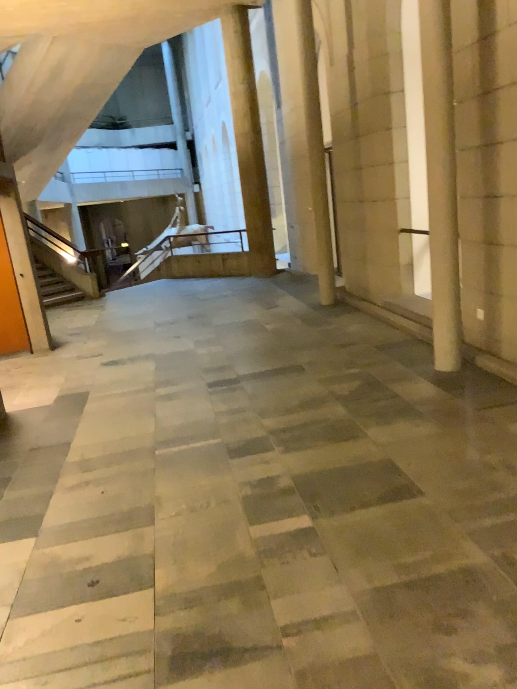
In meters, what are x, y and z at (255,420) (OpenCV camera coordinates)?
(-0.01, 0.60, 4.14)

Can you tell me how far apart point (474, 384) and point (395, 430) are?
1048 mm

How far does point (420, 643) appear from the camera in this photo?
196 cm

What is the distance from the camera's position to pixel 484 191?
4641 millimetres

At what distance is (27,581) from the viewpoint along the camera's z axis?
2.57 metres

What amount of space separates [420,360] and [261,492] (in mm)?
2435

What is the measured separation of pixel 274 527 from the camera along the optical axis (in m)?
2.75

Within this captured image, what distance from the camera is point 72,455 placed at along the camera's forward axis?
12.8ft

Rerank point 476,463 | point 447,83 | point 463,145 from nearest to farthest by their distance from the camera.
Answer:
point 476,463 < point 447,83 < point 463,145

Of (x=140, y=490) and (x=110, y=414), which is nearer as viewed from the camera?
(x=140, y=490)

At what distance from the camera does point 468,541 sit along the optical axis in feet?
8.11

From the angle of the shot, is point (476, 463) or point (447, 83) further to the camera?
point (447, 83)

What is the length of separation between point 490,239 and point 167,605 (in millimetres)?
3813

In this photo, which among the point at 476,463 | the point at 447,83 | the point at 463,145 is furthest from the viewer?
the point at 463,145

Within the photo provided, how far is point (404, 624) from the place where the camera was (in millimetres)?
2053

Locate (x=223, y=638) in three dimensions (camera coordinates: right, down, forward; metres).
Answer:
(-0.12, 1.10, 2.10)

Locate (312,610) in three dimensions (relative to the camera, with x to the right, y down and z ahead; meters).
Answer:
(0.21, 1.04, 2.18)

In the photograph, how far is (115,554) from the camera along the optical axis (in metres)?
2.69

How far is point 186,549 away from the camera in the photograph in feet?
8.74

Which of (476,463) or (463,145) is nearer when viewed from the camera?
(476,463)

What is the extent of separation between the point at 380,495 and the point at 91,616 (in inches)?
57.9

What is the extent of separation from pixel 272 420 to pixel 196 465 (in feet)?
2.55

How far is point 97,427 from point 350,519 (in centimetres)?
231
